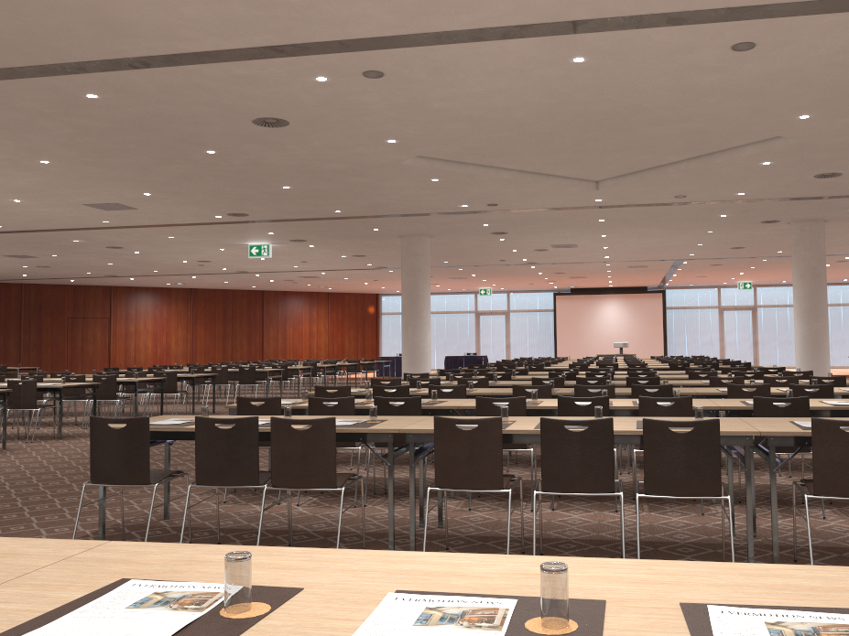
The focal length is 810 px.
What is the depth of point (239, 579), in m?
1.660
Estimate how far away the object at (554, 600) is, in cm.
157.4
